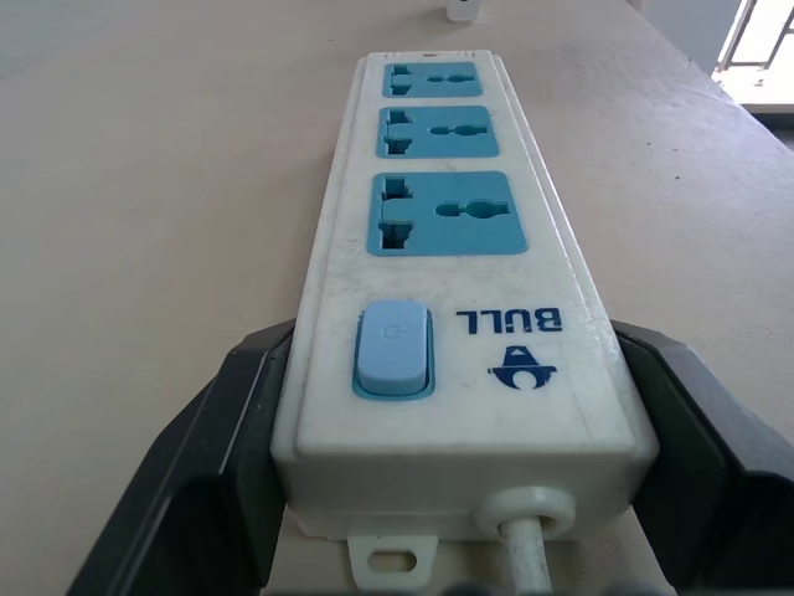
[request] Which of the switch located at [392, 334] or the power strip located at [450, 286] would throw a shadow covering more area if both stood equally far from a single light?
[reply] the power strip
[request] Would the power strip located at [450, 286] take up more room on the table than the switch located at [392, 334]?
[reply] yes
